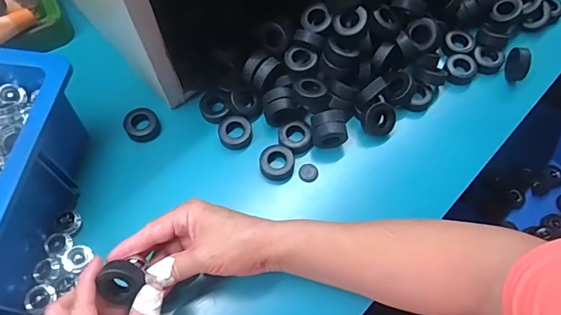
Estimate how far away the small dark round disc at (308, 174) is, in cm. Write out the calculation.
Opposite edges: (298, 173), (318, 173)
Actual span ≈ 2.2 cm
Apparent span = 318 - 298 = 20 px
Focal length ≈ 420 px
Distance = focal length · actual span / apparent span = 420 · 2.2 / 20 = 46.2 cm
